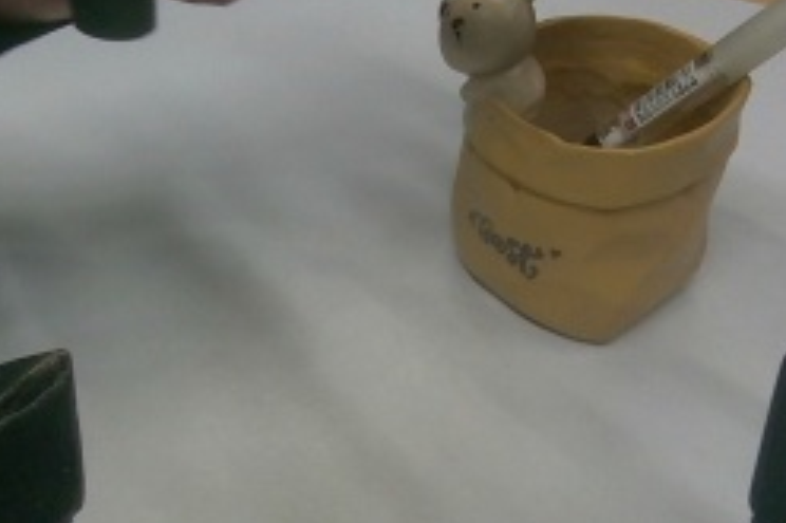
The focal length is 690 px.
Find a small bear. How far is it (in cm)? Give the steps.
Location: (486, 14)
Endpoints: (441, 43), (533, 40)
Size in the image = sqrt((533 - 441)^2 + (43 - 40)^2) = 92 px
Physical size ≈ 2.5 cm
Depth = focal length * physical size / size in the image = 690 * 2.5 / 92 = 18.8 cm
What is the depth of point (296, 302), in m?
0.27
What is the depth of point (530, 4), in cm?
18.7
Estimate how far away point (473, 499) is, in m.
0.20
